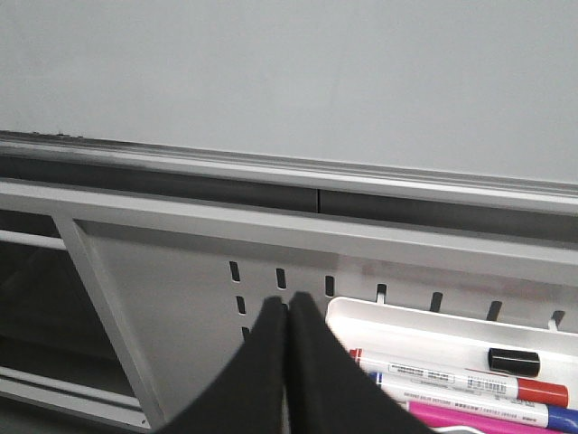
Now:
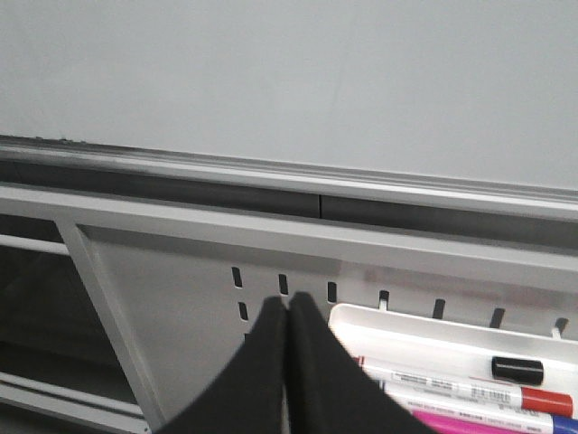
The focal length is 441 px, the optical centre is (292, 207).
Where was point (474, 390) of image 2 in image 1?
[470, 381]
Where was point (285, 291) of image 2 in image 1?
[283, 285]
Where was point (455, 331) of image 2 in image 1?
[452, 324]
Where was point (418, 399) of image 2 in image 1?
[415, 390]
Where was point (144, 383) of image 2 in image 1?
[143, 377]
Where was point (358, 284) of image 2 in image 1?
[356, 277]
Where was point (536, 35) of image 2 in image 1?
[534, 29]
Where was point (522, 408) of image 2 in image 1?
[518, 398]
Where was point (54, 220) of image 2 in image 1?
[51, 215]
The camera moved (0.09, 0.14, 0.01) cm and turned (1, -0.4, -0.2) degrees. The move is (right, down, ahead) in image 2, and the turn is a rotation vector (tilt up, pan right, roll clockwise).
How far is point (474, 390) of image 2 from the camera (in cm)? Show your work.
Same point in image 1: (470, 381)
Lens distortion: small
With the camera's turn undone = (470, 381) rotated by (-1, 0.4, 0.2) degrees = (474, 391)
Shift in y = 391 - 390 = 1 px, too small to triangulate
Depth ~ 31.1 cm
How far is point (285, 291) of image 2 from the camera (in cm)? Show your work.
Same point in image 1: (283, 285)
Lens distortion: small
With the camera's turn undone = (283, 285) rotated by (-1, 0.4, 0.2) degrees = (286, 293)
Shift in y = 293 - 291 = 2 px, too small to triangulate
Depth ~ 37.0 cm
